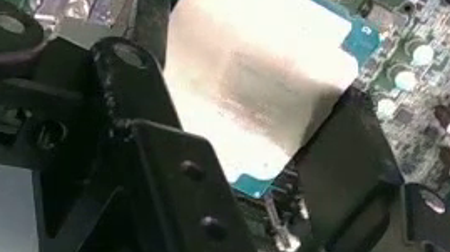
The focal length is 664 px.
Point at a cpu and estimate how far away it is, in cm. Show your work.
Position in the image: (258, 63)
Opposite edges: (174, 4), (320, 119)
Apparent size = sqrt((320 - 174)**2 + (119 - 4)**2) = 186 px
Physical size ~ 4.3 cm
Distance = focal length * physical size / apparent size = 664 * 4.3 / 186 = 15.4 cm
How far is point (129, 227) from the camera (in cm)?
8.6
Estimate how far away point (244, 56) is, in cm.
14.3
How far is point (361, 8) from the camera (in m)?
0.26
